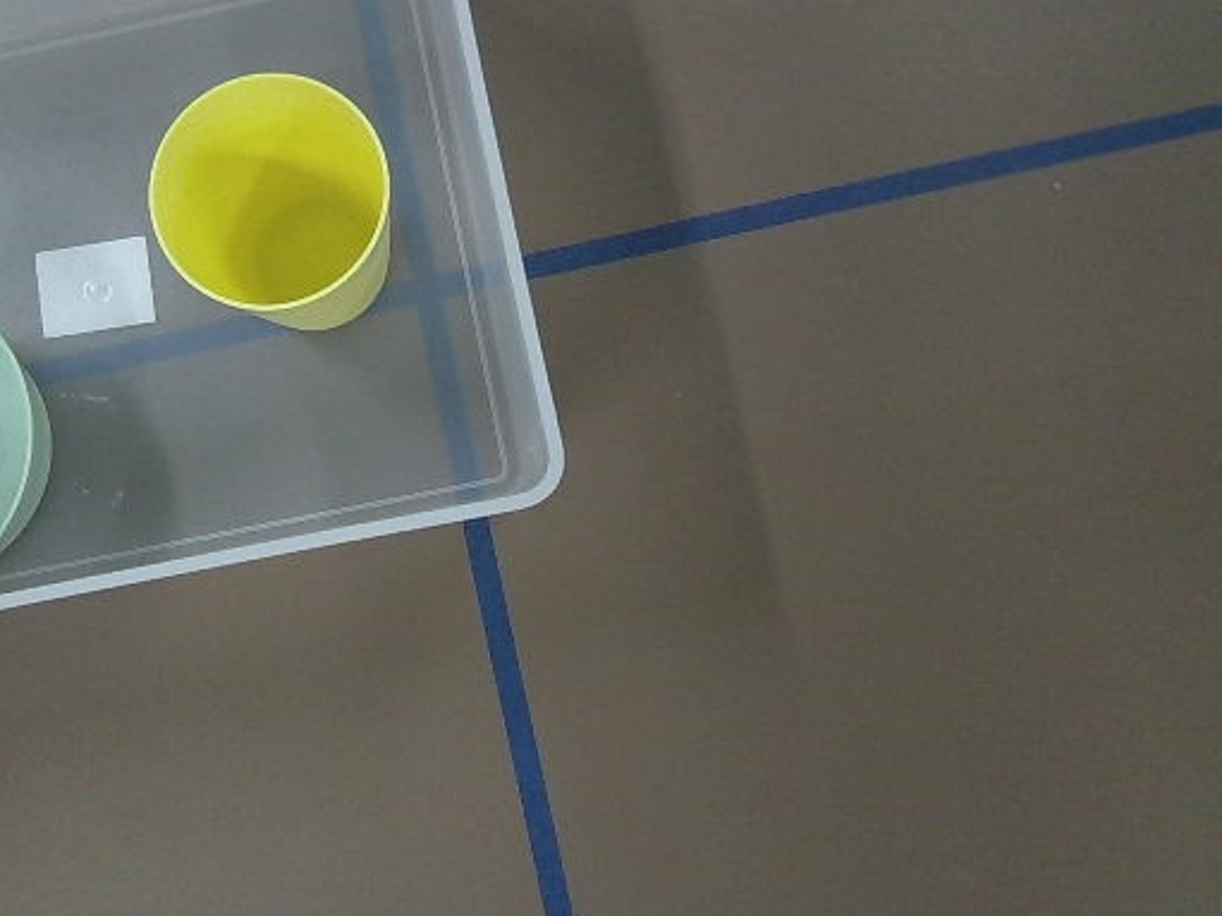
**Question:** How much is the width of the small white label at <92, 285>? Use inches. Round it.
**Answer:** 2 in

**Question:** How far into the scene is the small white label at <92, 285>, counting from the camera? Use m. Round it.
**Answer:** 0.44 m

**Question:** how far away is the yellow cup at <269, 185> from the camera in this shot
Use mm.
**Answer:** 413 mm

